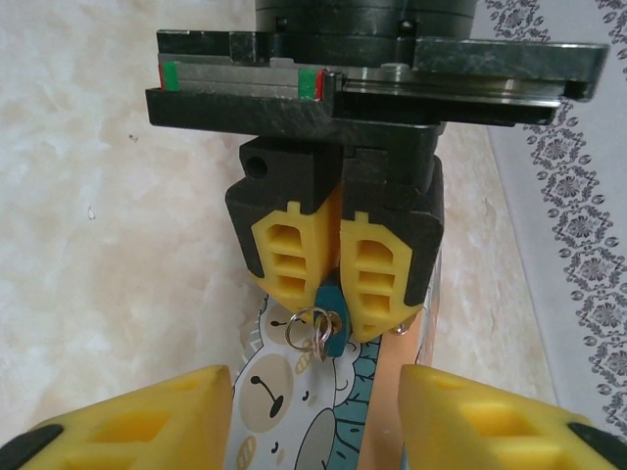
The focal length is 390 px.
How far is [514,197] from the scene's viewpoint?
594 millimetres

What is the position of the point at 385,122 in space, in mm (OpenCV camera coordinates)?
(15, -24, 80)

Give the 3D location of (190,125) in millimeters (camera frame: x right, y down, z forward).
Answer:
(-30, -27, 93)

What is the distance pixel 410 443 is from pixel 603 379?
1.798 feet

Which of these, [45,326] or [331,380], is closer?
[331,380]

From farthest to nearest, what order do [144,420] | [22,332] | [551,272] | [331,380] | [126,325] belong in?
[551,272], [126,325], [22,332], [331,380], [144,420]

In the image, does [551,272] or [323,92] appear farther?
[551,272]

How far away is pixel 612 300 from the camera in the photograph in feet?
1.602

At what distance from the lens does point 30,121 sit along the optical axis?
0.675 feet

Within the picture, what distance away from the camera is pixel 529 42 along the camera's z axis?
68 mm

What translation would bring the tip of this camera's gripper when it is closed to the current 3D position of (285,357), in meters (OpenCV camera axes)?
(-0.012, 0.015, 0.069)

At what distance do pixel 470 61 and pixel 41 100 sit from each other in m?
0.233

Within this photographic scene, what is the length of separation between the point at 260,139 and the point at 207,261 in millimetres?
162

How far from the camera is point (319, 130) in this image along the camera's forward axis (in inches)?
3.33

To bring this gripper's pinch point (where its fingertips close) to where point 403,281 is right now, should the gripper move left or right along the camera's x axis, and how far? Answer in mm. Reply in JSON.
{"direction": "right", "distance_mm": 25}

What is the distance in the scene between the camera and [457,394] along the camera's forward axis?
0.074 m

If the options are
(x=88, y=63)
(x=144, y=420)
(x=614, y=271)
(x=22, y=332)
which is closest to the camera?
(x=144, y=420)

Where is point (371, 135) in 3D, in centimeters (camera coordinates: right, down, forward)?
(1.2, -2.2, 8.2)

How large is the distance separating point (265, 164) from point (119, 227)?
0.154m

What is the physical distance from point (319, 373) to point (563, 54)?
0.124 meters

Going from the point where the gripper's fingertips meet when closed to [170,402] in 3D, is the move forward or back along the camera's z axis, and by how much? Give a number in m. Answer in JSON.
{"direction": "back", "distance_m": 0.021}

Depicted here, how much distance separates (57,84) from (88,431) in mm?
227

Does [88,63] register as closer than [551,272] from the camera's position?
Yes

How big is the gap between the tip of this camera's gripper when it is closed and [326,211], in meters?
0.047

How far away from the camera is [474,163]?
1.747 feet

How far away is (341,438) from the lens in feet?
0.430

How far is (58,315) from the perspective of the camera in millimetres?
189
